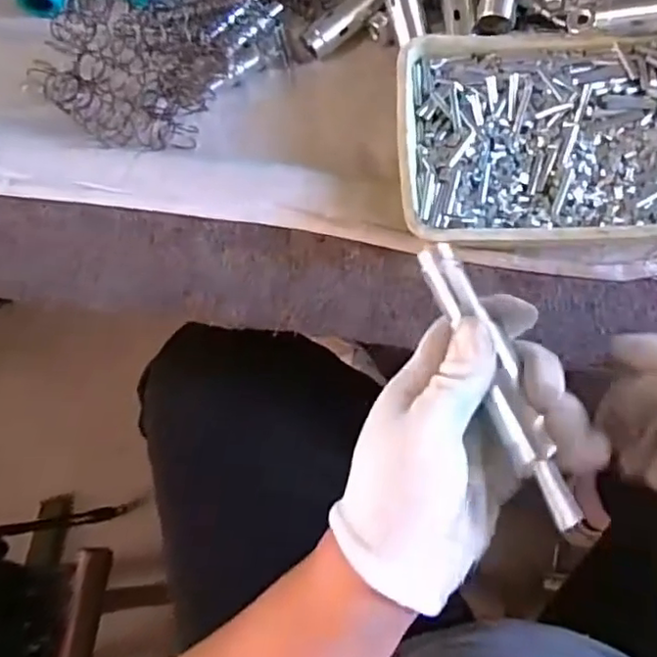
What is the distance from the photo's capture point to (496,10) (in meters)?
0.337

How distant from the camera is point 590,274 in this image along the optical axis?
339 millimetres

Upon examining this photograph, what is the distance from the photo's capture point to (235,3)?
1.280 feet

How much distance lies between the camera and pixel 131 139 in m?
0.392

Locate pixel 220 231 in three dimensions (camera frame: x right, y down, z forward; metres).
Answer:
(-0.064, -0.064, 0.379)

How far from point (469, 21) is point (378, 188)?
0.125 meters

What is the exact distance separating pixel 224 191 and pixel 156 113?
73mm

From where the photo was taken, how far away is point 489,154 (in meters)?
0.339

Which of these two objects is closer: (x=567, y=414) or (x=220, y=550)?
(x=567, y=414)

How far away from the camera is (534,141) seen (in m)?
0.340

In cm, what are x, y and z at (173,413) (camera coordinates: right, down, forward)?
(-12.3, 6.2, 55.0)

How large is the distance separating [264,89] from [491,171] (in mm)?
168

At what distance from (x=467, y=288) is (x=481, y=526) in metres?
0.102

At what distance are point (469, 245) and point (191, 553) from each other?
363mm

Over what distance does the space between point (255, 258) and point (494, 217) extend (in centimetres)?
14.8

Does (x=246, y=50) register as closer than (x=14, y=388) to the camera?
Yes

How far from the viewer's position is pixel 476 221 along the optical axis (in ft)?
1.080

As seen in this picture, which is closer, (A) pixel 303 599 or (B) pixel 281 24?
(A) pixel 303 599

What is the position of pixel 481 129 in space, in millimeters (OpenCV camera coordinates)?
(93, -121, 339)

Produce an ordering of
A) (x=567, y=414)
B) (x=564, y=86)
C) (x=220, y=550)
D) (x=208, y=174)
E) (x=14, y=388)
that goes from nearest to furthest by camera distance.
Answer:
(x=567, y=414) → (x=564, y=86) → (x=208, y=174) → (x=220, y=550) → (x=14, y=388)

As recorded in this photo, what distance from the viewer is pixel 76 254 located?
406 millimetres

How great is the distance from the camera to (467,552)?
0.893 ft

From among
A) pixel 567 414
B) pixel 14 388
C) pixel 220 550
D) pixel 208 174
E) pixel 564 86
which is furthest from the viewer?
pixel 14 388
